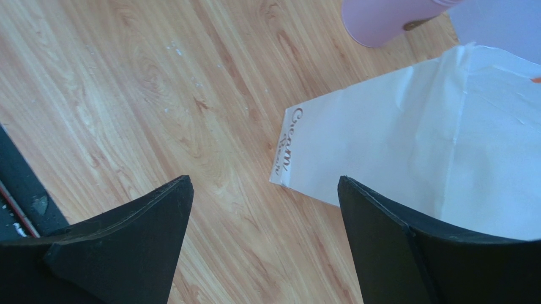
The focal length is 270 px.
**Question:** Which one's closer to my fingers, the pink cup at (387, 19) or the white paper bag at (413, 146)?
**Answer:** white paper bag

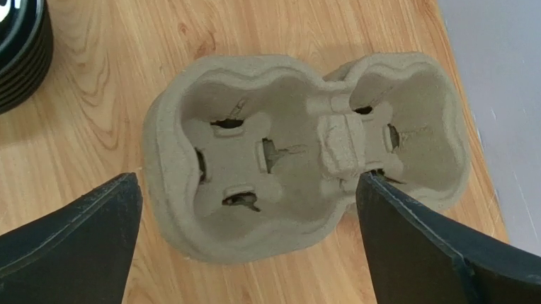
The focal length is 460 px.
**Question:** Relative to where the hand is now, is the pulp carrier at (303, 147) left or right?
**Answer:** right

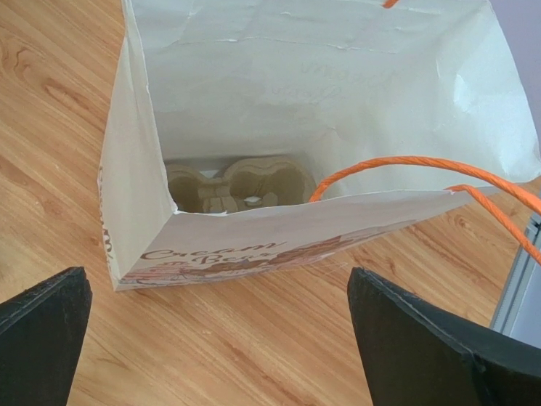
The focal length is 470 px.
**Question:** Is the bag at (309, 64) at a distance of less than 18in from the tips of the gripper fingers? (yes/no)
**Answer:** Yes

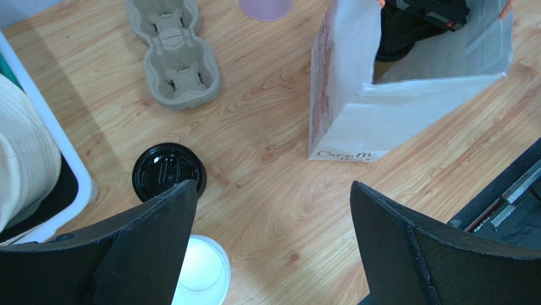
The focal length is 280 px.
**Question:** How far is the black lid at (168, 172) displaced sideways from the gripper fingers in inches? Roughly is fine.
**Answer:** left by 6

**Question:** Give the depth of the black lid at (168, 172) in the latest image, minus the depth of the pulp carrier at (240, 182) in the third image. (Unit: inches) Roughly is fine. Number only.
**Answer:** -4

